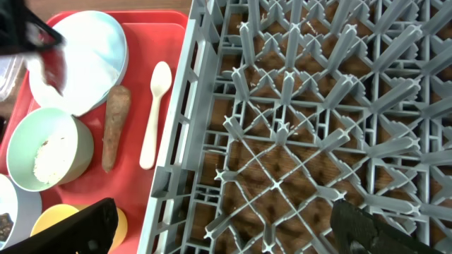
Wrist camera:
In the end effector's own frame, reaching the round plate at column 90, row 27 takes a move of twenty-three centimetres left, six centimetres up and thirty-five centimetres forward.
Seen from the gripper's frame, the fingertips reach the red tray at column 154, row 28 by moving twelve centimetres left, six centimetres up and thirty-four centimetres forward.
